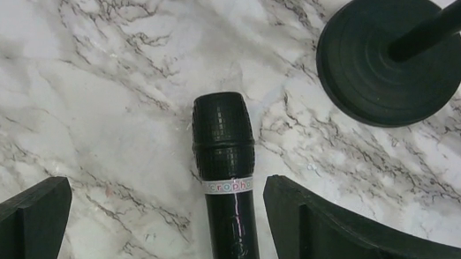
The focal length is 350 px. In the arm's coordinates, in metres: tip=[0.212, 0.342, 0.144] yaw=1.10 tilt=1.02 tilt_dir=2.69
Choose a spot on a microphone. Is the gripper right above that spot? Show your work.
Microphone: at (224, 144)
Spot straight below the gripper: (180, 187)
Error right in the image ~ 0.033 m
Error up in the image ~ 0.028 m
Image right, in the arm's axes = (cos(yaw), sin(yaw)) = (cos(1.10), sin(1.10)) = (0.454, 0.891)
Image up, in the arm's axes = (-sin(yaw), cos(yaw)) = (-0.891, 0.454)
Move = error right * image right + error up * image up = 0.033 * (0.454, 0.891) + 0.028 * (-0.891, 0.454) = (-0.010, 0.042) m
New position = tip + move = (0.212, 0.342) + (-0.010, 0.042) = (0.202, 0.384) m
Distance to move = sqrt((-0.010)**2 + 0.042**2) = 0.043 m
Lined up (within 0.02 m)? 0.043 >= 0.02, so no
